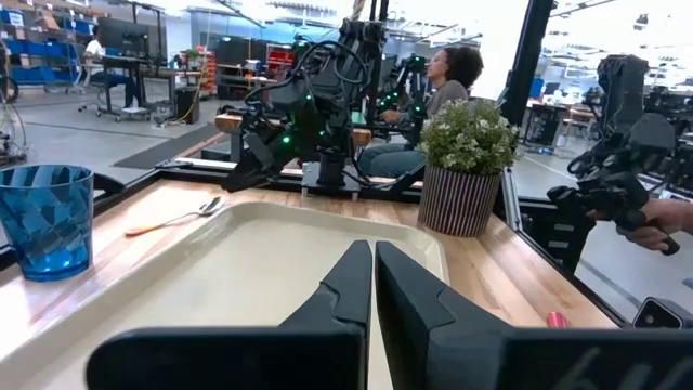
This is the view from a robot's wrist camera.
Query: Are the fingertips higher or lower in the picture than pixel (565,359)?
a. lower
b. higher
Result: b
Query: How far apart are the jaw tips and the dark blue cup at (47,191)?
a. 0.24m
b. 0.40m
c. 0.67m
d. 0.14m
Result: b
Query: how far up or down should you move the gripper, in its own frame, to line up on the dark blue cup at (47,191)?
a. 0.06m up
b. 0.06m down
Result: b
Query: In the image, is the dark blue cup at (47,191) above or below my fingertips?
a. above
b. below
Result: a
